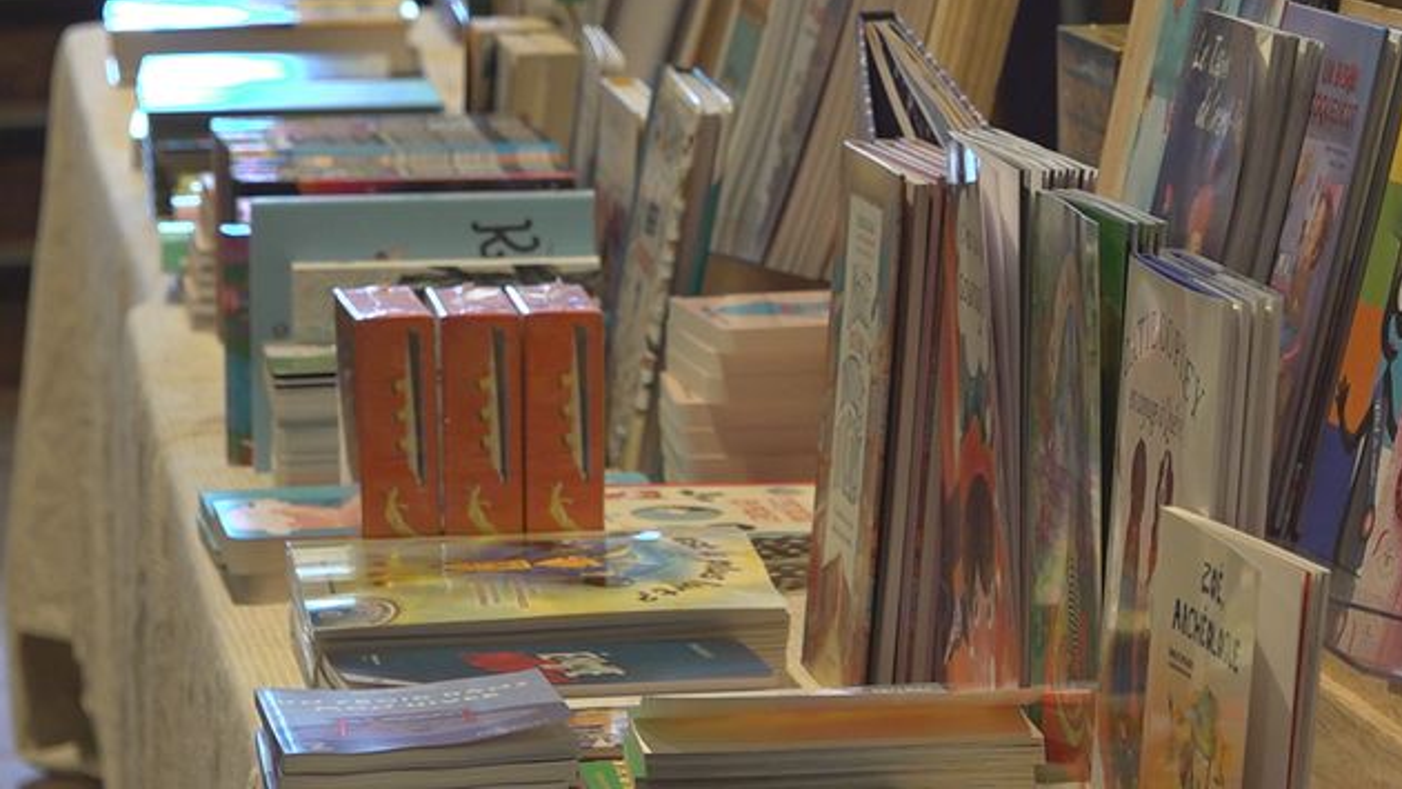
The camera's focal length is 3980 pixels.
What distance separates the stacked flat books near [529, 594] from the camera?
about 6.5 feet
